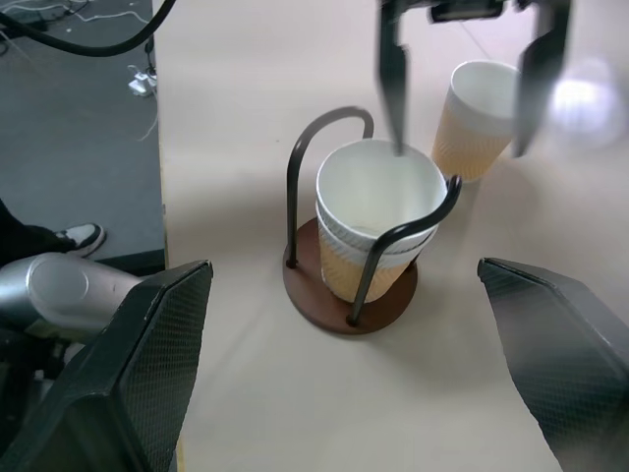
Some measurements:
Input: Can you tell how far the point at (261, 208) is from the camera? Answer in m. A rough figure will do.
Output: 0.33
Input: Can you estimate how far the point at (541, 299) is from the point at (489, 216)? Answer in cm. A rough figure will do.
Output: 28
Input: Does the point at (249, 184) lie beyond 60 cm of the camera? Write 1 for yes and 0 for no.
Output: 0
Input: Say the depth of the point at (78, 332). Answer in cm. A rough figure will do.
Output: 42
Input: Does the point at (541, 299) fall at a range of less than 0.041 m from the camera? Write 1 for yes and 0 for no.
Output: 0
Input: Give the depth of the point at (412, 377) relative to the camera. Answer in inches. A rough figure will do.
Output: 10
